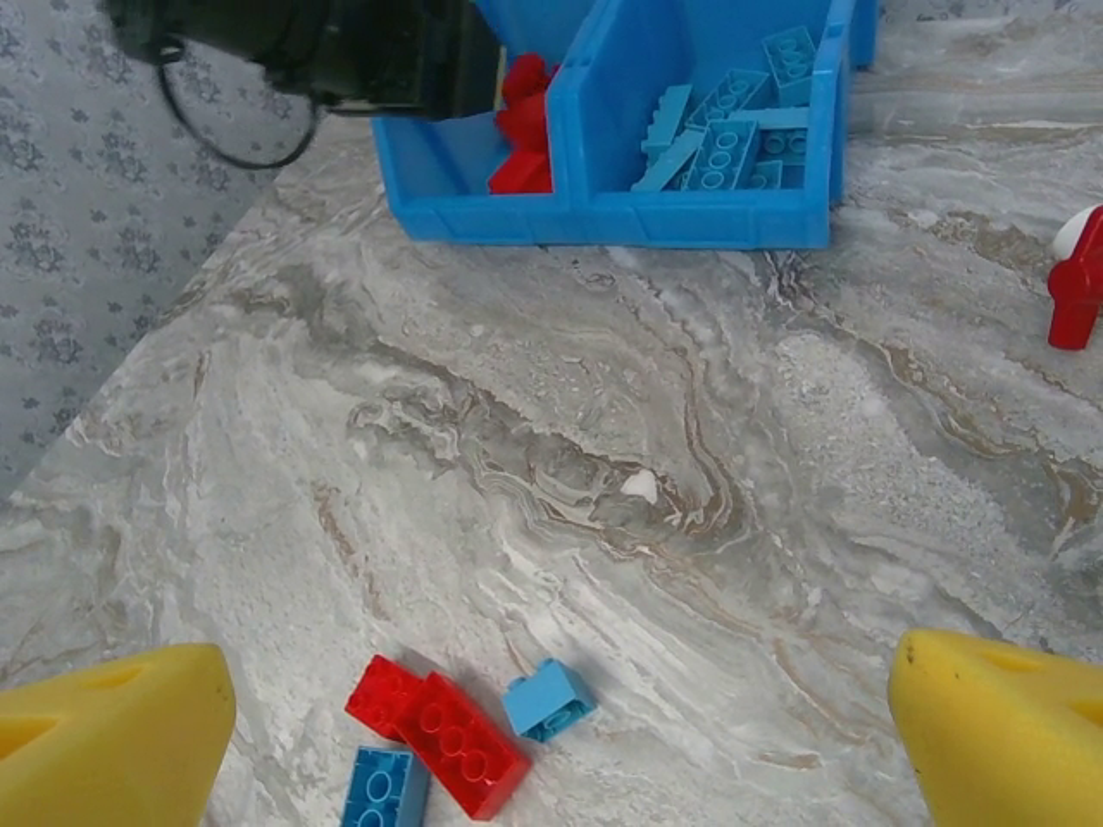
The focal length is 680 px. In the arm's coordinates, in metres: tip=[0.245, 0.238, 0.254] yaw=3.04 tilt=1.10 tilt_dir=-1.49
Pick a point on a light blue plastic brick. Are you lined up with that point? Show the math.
Light blue plastic brick: at (388, 788)
Going straight down, the gripper lands at: (765, 814)
Gap right in the image: about -0.173 m
Gap up in the image: about 0.018 m
Image right, in the arm's axes = (cos(yaw), sin(yaw)) = (cos(3.04), sin(3.04)) = (-0.995, 0.101)
Image up, in the arm's axes = (-sin(yaw), cos(yaw)) = (-0.101, -0.995)
Move = gap right * image right + gap up * image up = -0.173 * (-0.995, 0.101) + 0.018 * (-0.101, -0.995) = (0.170, -0.035) m
New position = tip + move = (0.245, 0.238) + (0.170, -0.035) = (0.415, 0.203) m
Length of the move = sqrt(0.170^2 + (-0.035)^2) = 0.174 m
Lined up (within 0.02 m)? 0.174 >= 0.02, so no
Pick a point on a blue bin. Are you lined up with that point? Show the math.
Blue bin: at (617, 50)
Going straight down, the gripper lands at: (765, 814)
Gap right in the image: about 0.003 m
Gap up in the image: about 0.416 m
Image right, in the arm's axes = (cos(yaw), sin(yaw)) = (cos(3.04), sin(3.04)) = (-0.995, 0.101)
Image up, in the arm's axes = (-sin(yaw), cos(yaw)) = (-0.101, -0.995)
Move = gap right * image right + gap up * image up = 0.003 * (-0.995, 0.101) + 0.416 * (-0.101, -0.995) = (-0.045, -0.414) m
New position = tip + move = (0.245, 0.238) + (-0.045, -0.414) = (0.200, -0.176) m
Length of the move = sqrt((-0.045)^2 + (-0.414)^2) = 0.416 m
Lined up (within 0.02 m)? 0.416 >= 0.02, so no
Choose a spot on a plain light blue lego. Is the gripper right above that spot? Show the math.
Plain light blue lego: at (545, 702)
Going straight down, the gripper lands at: (765, 814)
Gap right in the image: about -0.084 m
Gap up in the image: about 0.046 m
Image right, in the arm's axes = (cos(yaw), sin(yaw)) = (cos(3.04), sin(3.04)) = (-0.995, 0.101)
Image up, in the arm's axes = (-sin(yaw), cos(yaw)) = (-0.101, -0.995)
Move = gap right * image right + gap up * image up = -0.084 * (-0.995, 0.101) + 0.046 * (-0.101, -0.995) = (0.079, -0.054) m
New position = tip + move = (0.245, 0.238) + (0.079, -0.054) = (0.324, 0.184) m
Length of the move = sqrt(0.079^2 + (-0.054)^2) = 0.096 m
Lined up (within 0.02 m)? 0.096 >= 0.02, so no
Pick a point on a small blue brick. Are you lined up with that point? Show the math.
Small blue brick: at (664, 171)
Going straight down, the gripper lands at: (765, 814)
Gap right in the image: about 0.012 m, after correcting for the viewing angle (in raw pixels, the point is left of the landing spot)
Gap up in the image: about 0.364 m
Image right, in the arm's axes = (cos(yaw), sin(yaw)) = (cos(3.04), sin(3.04)) = (-0.995, 0.101)
Image up, in the arm's axes = (-sin(yaw), cos(yaw)) = (-0.101, -0.995)
Move = gap right * image right + gap up * image up = 0.012 * (-0.995, 0.101) + 0.364 * (-0.101, -0.995) = (-0.049, -0.361) m
New position = tip + move = (0.245, 0.238) + (-0.049, -0.361) = (0.196, -0.123) m
Length of the move = sqrt((-0.049)^2 + (-0.361)^2) = 0.364 m
Lined up (within 0.02 m)? 0.364 >= 0.02, so no
